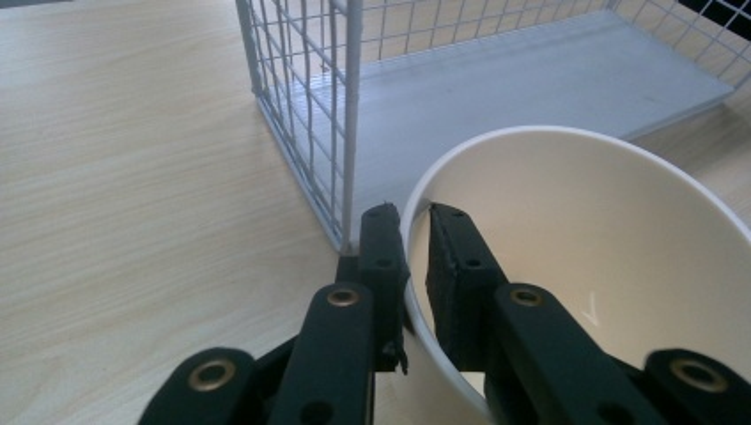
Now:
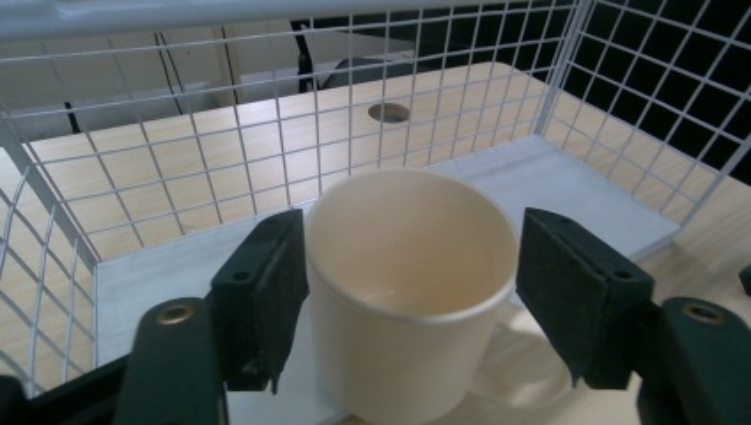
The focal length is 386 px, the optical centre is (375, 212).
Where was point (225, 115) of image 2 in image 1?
out of view
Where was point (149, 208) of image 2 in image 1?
[277, 53]
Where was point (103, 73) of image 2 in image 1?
out of view
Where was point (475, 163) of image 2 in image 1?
[556, 30]
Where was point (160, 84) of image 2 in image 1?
out of view
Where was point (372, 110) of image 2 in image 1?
out of view
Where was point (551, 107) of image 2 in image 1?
out of view
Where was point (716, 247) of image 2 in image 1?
out of view
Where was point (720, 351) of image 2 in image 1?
on the gripper
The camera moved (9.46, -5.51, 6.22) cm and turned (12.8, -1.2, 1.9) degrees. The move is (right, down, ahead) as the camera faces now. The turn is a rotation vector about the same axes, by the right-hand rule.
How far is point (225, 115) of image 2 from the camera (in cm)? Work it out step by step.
Same point in image 1: out of view, so can't triangulate
Depth by eye ≈ 41.9 cm
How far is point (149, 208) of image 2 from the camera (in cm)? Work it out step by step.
Same point in image 1: (277, 53)
Lens distortion: small
With the camera's turn undone = (277, 53) rotated by (-12.8, 1.2, -1.9) degrees = (288, 150)
Shift in x = 288 − 149 = 139 px
Pixels from centre = 288 − 375 = -87 px
Depth = (focal length × move right − pixels from centre × move ahead) ÷ shift = (386 × 9.46 − (-87) × 6.22) ÷ 139 = (3651.56 − (-541.14)) ÷ 139 = 4192.7 ÷ 139 = 30.2 cm
